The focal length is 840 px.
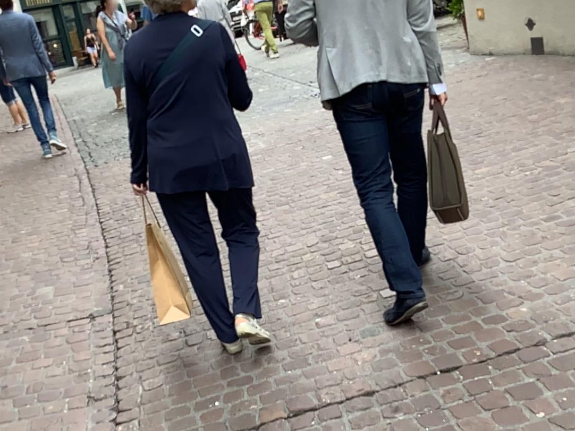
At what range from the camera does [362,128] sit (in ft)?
11.0

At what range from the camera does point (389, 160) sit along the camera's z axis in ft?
11.1

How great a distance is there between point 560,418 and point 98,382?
190cm

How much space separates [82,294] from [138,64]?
1.87m

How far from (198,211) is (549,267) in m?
1.47

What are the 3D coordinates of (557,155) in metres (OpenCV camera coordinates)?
(1.57, -0.35, 5.01)

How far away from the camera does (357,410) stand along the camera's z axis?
2.84 metres

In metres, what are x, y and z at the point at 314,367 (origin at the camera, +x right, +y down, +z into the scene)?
(0.10, 0.58, 3.21)

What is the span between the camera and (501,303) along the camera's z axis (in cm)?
334

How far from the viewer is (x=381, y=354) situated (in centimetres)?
318

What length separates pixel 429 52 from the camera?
338 cm

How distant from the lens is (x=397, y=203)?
11.1ft

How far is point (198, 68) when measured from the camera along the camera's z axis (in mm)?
3079

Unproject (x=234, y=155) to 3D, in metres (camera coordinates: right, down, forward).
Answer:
(-0.20, -0.23, 3.21)

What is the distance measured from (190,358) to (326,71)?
1318mm

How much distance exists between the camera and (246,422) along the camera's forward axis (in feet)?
9.62
